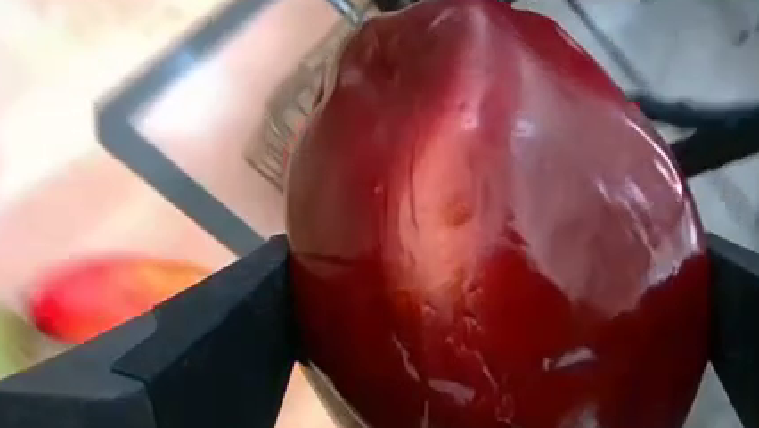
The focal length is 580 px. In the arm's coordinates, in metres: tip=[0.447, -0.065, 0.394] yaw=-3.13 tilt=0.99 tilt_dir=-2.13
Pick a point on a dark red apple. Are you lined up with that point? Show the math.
Dark red apple: pixel (492, 232)
Spot straight below the gripper: (498, 257)
Offset right in the picture: about -0.024 m
Offset up in the picture: about -0.005 m (measured parallel to the ground, though from here the point appears above the landing spot)
Picture right, in the arm's axes = (cos(yaw), sin(yaw)) = (cos(-3.13), sin(-3.13)) = (-1.000, -0.012)
Picture up, in the arm's axes = (-sin(yaw), cos(yaw)) = (0.012, -1.000)
Move = offset right * picture right + offset up * picture up = -0.024 * (-1.000, -0.012) + (-0.005) * (0.012, -1.000) = (0.024, 0.005) m
Goal = tip + move = (0.447, -0.065) + (0.024, 0.005) = (0.471, -0.060) m
Distance to move = sqrt(0.024^2 + 0.005^2) = 0.025 m
Lined up (within 0.02 m)? 0.025 >= 0.02, so no
